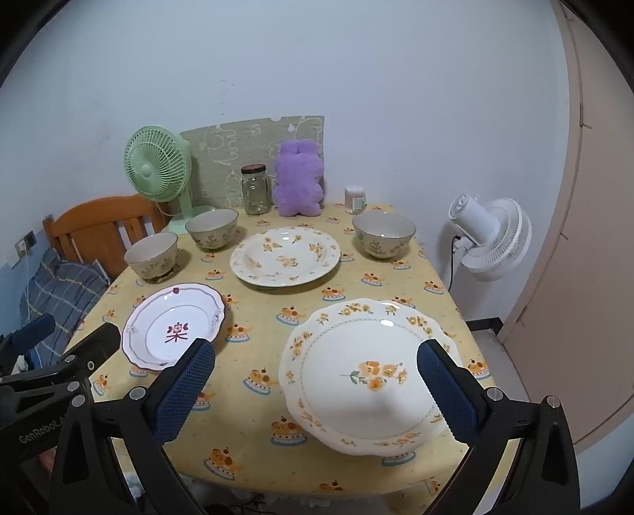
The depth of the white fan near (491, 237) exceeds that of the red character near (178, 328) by 250 millimetres.
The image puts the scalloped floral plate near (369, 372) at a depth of 269 millimetres.
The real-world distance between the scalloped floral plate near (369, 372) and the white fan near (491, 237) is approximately 588 millimetres.
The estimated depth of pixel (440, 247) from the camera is 835 millimetres.
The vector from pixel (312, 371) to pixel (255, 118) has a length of 669 millimetres.
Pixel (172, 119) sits 562 millimetres from the camera.
